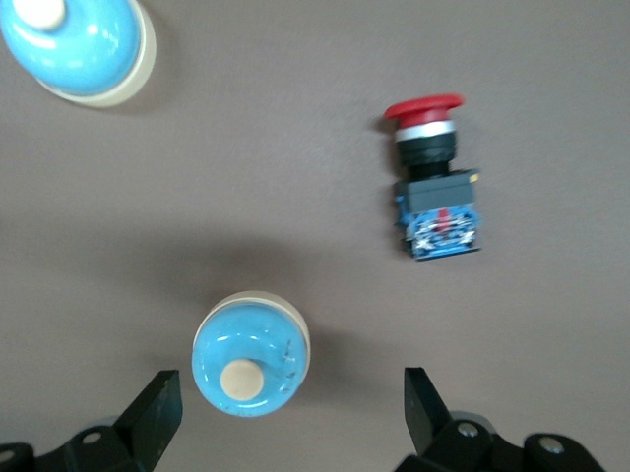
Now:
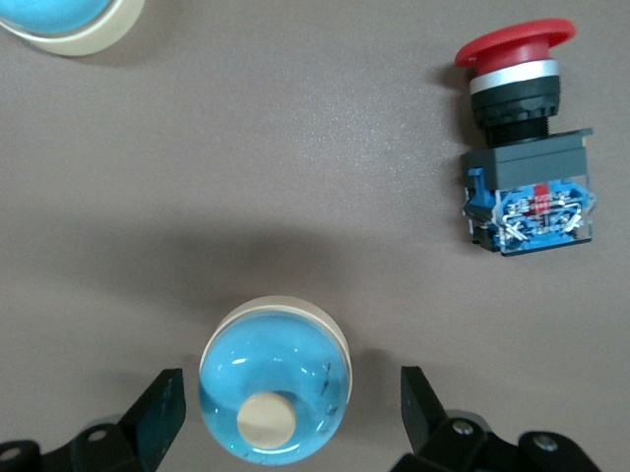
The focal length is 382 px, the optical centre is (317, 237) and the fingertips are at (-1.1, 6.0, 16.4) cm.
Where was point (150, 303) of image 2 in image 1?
[154, 295]
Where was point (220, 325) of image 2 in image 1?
[209, 312]
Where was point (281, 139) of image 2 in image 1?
[256, 171]
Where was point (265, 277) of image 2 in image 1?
[244, 276]
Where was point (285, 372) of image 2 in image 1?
[256, 346]
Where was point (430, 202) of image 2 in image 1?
[371, 219]
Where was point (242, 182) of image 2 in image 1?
[226, 203]
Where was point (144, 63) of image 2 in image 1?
[151, 113]
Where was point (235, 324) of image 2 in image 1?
[221, 311]
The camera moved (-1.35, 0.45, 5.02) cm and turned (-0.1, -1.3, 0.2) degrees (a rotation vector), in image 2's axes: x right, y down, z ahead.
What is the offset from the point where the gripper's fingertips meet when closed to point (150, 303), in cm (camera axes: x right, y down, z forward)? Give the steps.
Same point in image 1: (154, 295)
Lens distortion: small, but the parallax is too slight for a reliable depth
Estimated depth ≈ 16.6 cm
Right of the camera = (x − centre x) × depth / focal length = (150 − 317) × 16.6 / 382 = -7.3 cm
Down from the camera = (y − centre y) × depth / focal length = (303 − 237) × 16.6 / 382 = 2.9 cm
Offset = (right, down, depth) − fingertips = (-7.3, 2.9, 16.6) − (-1.1, 6.0, 16.4) = (-6.2, -3.1, 0.2) cm
Between the fingers? no
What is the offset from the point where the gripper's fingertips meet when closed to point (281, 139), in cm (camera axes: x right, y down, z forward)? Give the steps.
Same point in image 1: (256, 171)
Lens distortion: small
Without the rotation = (256, 171) rotated by (0.1, 1.3, -0.2) degrees = (265, 171)
Shift in y = 171 − 139 = 32 px
Pixels from centre = 171 − 237 = -66 px
Depth = (focal length × move down − pixels from centre × move ahead) / shift = (382 × 0.45 − (-66) × 5.02) / 32 = (171.9 − (-331.32)) / 32 = 503.22 / 32 = 15.7 cm
Right of the camera = (x − centre x) × depth / focal length = (281 − 317) × 15.7 / 382 = -1.5 cm
Down from the camera = (y − centre y) × depth / focal length = (139 − 237) × 15.7 / 382 = -4.0 cm
Offset = (right, down, depth) − fingertips = (-1.5, -4.0, 15.7) − (-1.1, 6.0, 16.4) = (-0.4, -10.0, -0.7) cm
Between the fingers? no
